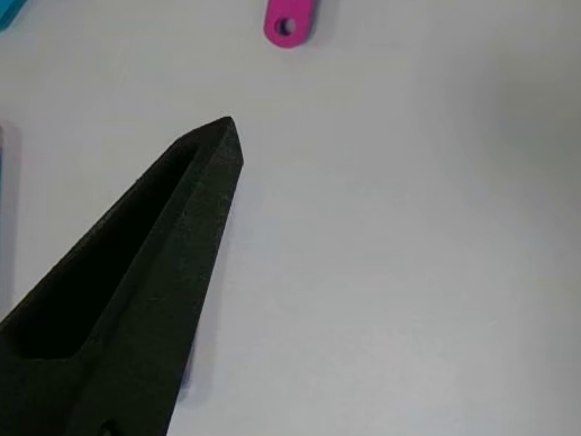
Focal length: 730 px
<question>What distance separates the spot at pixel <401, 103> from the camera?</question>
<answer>12.9 inches</answer>
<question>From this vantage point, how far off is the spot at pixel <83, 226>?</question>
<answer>14.7 inches</answer>
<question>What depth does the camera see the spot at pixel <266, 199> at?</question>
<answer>13.7 inches</answer>
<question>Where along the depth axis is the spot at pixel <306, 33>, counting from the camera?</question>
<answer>13.1 inches</answer>
